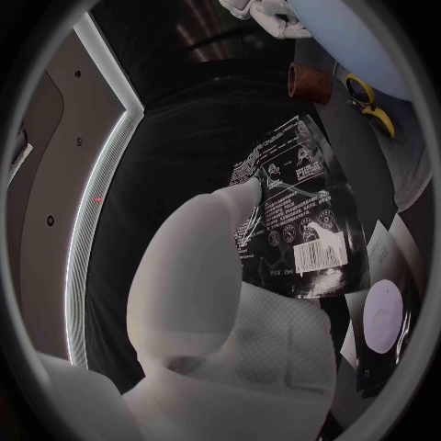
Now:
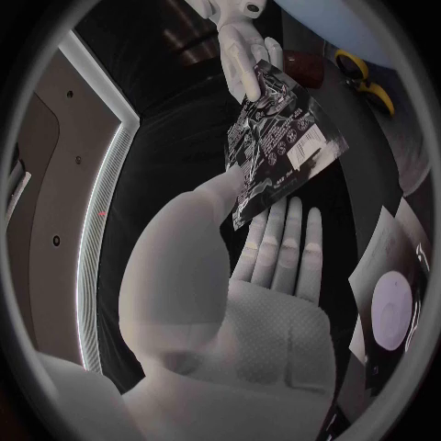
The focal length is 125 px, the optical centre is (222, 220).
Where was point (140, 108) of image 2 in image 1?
[145, 99]
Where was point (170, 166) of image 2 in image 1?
[171, 160]
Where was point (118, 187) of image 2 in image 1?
[117, 175]
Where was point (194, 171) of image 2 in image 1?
[195, 168]
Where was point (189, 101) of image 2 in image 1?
[195, 98]
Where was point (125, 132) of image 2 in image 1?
[128, 120]
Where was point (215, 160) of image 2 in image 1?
[215, 160]
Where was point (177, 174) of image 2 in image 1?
[178, 168]
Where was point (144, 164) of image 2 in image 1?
[145, 155]
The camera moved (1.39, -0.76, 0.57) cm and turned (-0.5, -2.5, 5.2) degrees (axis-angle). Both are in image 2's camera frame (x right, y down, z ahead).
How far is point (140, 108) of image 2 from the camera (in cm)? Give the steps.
Same point in image 1: (145, 99)
Lens distortion: too large to triangulate
Estimated depth ≈ 111.9 cm
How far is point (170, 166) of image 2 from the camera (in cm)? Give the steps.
Same point in image 1: (171, 160)
Lens distortion: too large to triangulate
Estimated depth ≈ 79.9 cm
